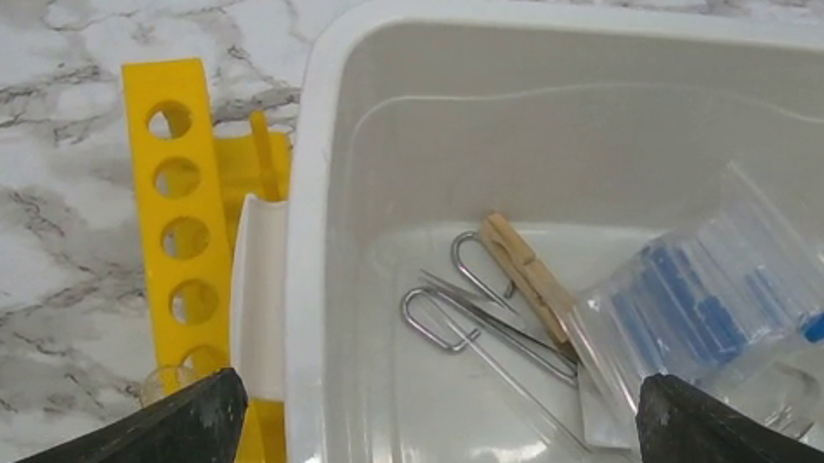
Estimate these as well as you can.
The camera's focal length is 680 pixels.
- TCP-closest the yellow holed rack located at x=172, y=212 or the tan wooden stick located at x=528, y=273: the yellow holed rack
